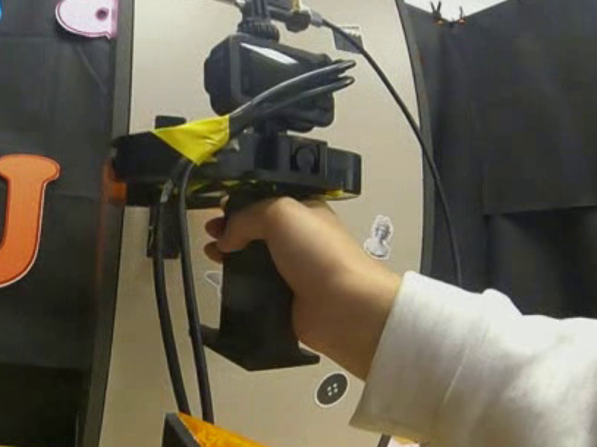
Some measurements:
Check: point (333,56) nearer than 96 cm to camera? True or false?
true
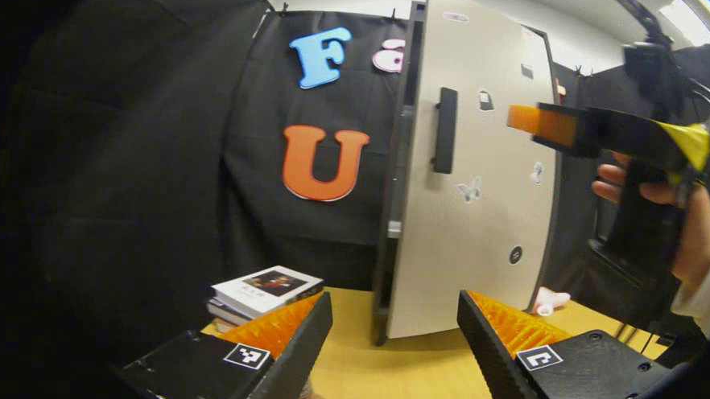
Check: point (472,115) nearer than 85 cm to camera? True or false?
true
